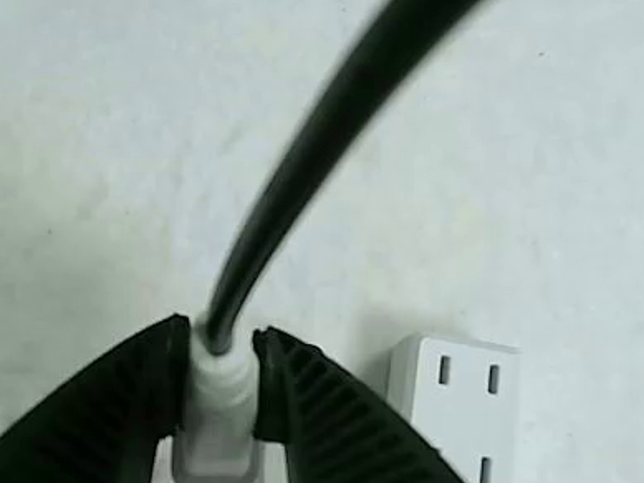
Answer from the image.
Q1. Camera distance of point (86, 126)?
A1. In camera coordinates, point (86, 126) has a depth of 21.4 cm.

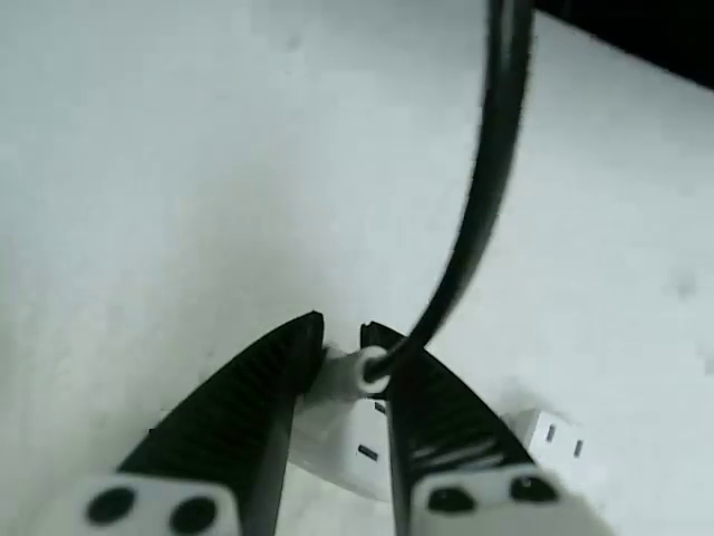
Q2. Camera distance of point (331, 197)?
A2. In camera coordinates, point (331, 197) has a depth of 29.2 cm.

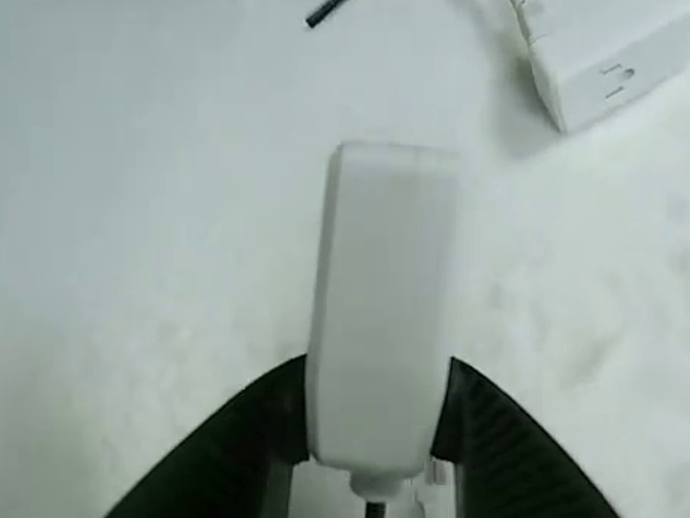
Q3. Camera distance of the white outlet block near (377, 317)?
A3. In camera coordinates, the white outlet block near (377, 317) has a depth of 11.6 cm.

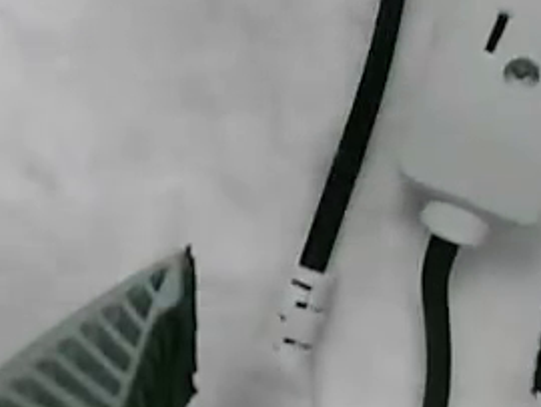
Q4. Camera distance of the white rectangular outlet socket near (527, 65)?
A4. In camera coordinates, the white rectangular outlet socket near (527, 65) has a depth of 14.2 cm.

